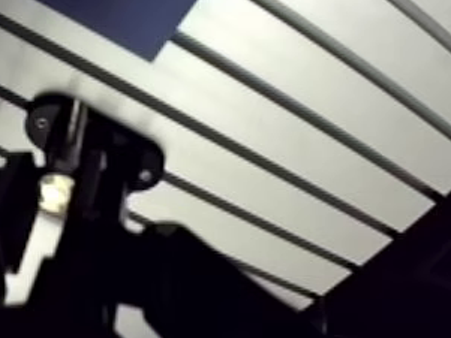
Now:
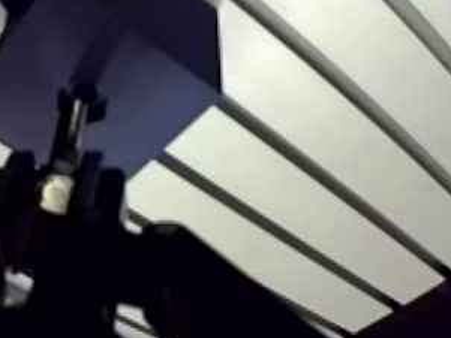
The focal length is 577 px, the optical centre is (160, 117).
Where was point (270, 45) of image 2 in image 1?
out of view
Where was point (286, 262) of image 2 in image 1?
[325, 154]
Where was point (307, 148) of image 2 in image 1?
[327, 28]
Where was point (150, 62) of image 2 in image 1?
out of view
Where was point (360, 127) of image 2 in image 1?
[371, 3]
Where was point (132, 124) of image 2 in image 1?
out of view
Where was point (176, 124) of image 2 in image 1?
out of view
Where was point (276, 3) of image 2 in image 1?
out of view
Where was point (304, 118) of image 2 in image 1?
out of view
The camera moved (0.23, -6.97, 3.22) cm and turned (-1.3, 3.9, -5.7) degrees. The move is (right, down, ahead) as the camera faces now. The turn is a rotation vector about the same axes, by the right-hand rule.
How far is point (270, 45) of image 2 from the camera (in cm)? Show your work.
In image 1: out of view, so can't triangulate
Depth by eye ~ 27.3 cm
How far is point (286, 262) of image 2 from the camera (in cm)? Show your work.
In image 1: (325, 154)
Lens distortion: too large to triangulate
Depth by eye ~ 37.0 cm
